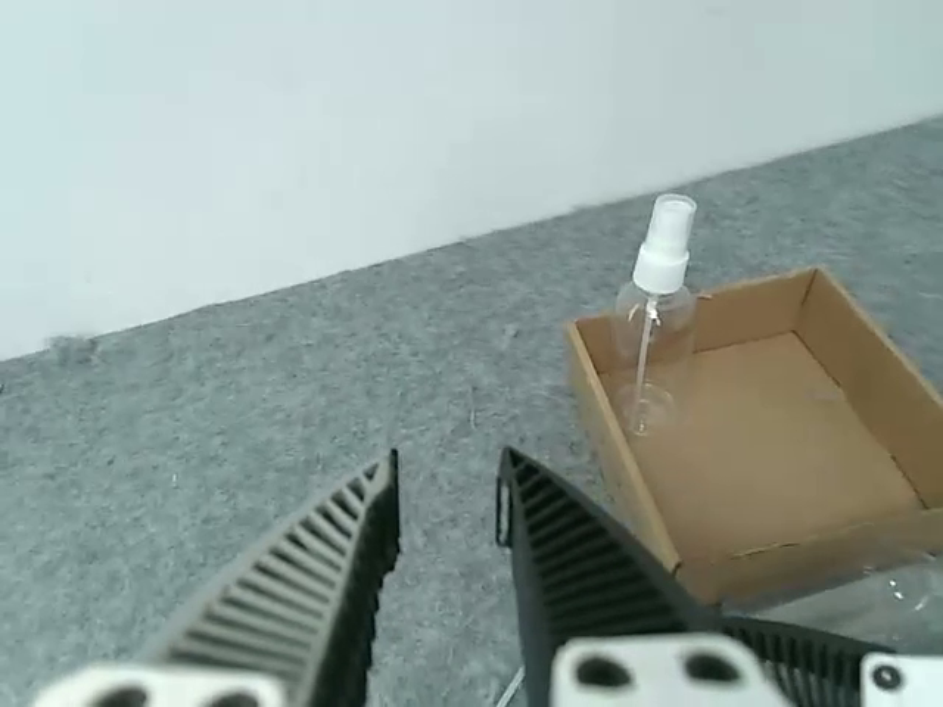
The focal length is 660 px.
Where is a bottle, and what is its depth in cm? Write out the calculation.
Location: (653, 324)
Opposite edges: (616, 311), (692, 316)
Apparent size = √((692 - 616)² + (316 - 311)²) = 76 px
Physical size ≈ 3.6 cm
Distance from the camera = focal length · physical size / apparent size = 660 · 3.6 / 76 = 31.3 cm
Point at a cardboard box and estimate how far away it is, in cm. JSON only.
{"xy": [803, 452], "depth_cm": 34.2}
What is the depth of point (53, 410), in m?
0.427
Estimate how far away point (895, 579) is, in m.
0.291
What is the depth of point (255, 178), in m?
0.457
